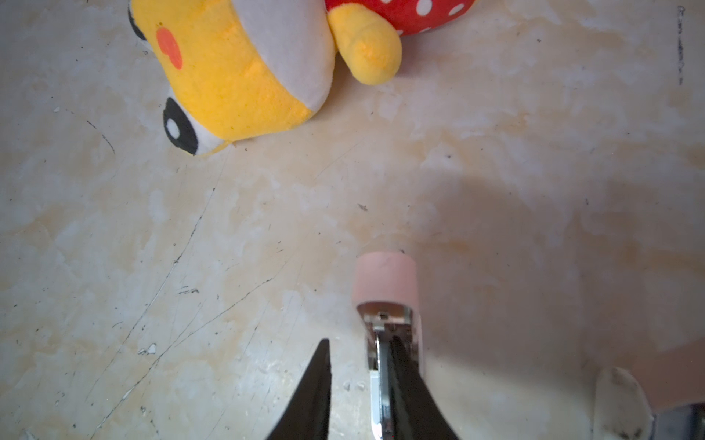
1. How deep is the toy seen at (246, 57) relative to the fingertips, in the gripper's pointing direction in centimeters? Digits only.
6.1
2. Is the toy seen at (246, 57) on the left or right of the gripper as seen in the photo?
left
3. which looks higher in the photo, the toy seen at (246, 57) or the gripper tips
the toy seen at (246, 57)
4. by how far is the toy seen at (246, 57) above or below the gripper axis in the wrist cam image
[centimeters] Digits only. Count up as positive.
9.7
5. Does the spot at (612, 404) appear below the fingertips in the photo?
yes
